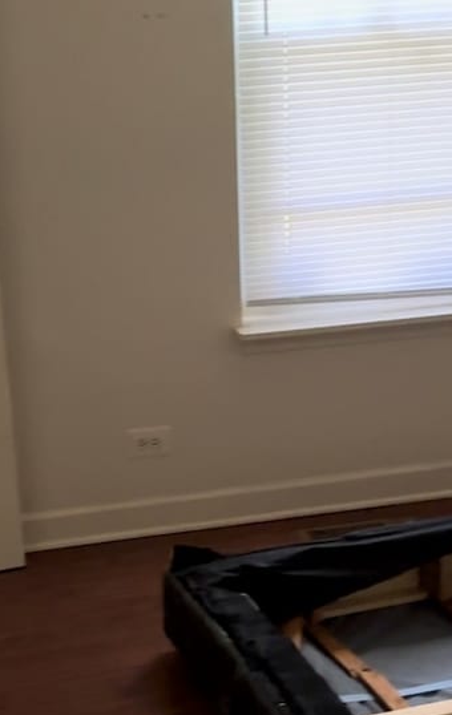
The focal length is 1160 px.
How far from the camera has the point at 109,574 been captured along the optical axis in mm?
3316

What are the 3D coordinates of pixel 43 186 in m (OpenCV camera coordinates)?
(-0.52, -0.49, 3.34)

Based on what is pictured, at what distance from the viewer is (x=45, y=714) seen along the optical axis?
8.45 feet

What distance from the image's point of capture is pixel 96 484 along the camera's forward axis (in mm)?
3551

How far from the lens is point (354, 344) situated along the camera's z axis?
12.1 ft

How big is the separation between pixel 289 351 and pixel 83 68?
104 centimetres

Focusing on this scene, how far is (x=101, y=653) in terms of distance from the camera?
2852mm

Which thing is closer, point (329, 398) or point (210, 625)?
point (210, 625)

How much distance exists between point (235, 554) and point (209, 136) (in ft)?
4.05

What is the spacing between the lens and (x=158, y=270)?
11.4ft

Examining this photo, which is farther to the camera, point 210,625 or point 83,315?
point 83,315

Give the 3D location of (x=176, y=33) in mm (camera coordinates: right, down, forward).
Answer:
(-142, -908, 3353)

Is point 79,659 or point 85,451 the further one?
point 85,451

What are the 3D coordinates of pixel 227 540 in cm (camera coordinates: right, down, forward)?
(1, 56, 354)

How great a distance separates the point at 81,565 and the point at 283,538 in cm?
63

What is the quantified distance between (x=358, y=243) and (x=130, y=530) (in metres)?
1.15

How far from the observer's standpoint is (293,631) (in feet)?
9.12

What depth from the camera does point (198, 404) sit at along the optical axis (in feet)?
11.8

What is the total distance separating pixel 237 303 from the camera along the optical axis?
3.57 m

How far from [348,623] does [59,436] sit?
3.61 ft

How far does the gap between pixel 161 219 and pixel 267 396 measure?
2.13 ft
